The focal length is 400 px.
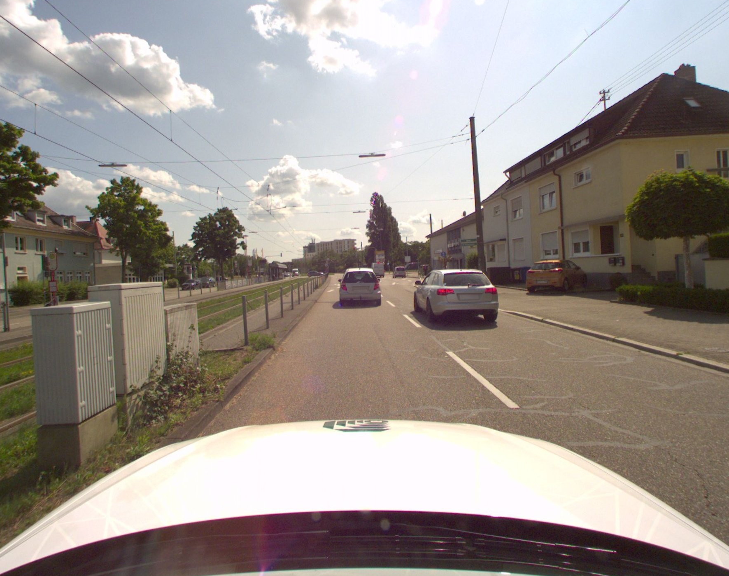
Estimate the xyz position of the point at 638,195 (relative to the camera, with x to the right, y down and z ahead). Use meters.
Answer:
(8.50, -2.87, 12.63)

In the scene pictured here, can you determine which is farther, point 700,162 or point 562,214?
point 562,214

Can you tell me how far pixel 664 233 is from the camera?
39.2 ft

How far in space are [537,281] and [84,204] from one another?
41.5 meters

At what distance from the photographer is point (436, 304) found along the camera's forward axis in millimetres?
10418

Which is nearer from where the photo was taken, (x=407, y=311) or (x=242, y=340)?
(x=242, y=340)

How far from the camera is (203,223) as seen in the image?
7148cm

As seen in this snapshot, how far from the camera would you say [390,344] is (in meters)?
7.99

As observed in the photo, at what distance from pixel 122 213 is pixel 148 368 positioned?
42202 millimetres

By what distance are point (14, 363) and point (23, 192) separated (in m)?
20.1

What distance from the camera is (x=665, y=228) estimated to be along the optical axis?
11.7m

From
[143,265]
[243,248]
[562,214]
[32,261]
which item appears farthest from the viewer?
[243,248]

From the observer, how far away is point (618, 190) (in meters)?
18.4

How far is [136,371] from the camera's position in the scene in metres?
3.73

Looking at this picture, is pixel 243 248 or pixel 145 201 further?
pixel 243 248

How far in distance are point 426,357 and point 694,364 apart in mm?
3894

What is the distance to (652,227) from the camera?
12.1m

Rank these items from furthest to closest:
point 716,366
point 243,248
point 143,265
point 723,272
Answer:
point 243,248, point 143,265, point 723,272, point 716,366

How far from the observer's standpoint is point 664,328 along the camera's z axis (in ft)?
28.6

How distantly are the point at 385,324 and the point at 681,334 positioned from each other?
6332 mm

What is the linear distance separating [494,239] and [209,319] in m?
25.9

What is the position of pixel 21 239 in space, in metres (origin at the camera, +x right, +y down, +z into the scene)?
(-29.50, -4.16, 32.95)

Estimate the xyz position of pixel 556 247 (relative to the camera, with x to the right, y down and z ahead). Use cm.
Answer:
(1138, -243, 2416)
